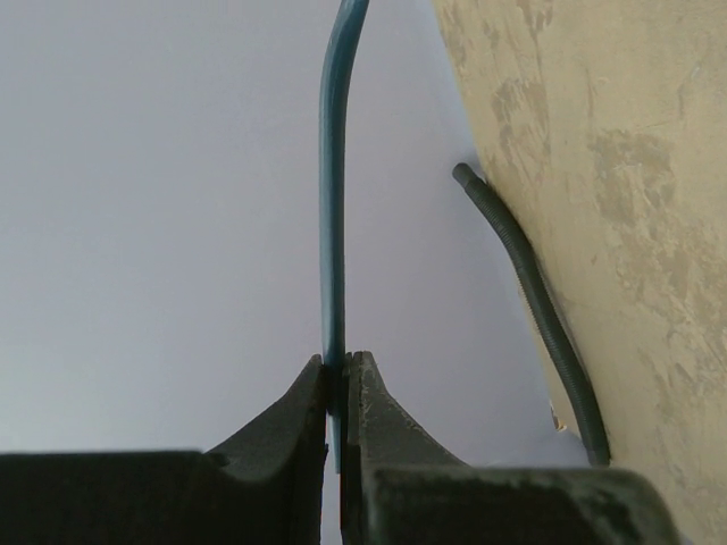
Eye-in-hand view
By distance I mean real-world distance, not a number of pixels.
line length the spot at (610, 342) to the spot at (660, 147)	21.3 cm.
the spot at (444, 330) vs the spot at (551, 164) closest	The spot at (551, 164).
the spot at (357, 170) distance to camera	58.8 cm.
